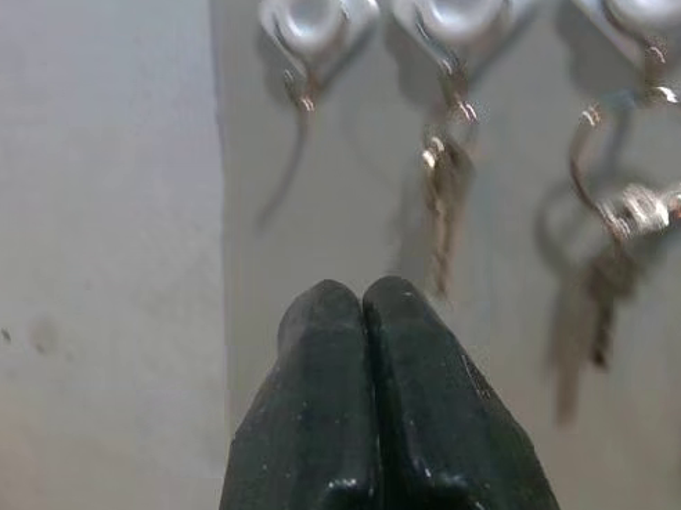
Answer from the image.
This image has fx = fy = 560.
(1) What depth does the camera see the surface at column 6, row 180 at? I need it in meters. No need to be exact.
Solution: Approx. 0.33 m.
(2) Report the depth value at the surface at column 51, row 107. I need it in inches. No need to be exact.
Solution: Approx. 12 in.
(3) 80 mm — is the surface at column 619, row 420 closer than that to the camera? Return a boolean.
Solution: False
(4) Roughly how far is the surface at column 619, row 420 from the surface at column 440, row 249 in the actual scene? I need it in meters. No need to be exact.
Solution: Approx. 0.09 m.
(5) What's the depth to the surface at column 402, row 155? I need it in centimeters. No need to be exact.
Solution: Approx. 22 cm.
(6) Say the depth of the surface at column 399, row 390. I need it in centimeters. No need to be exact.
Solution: Approx. 7 cm.
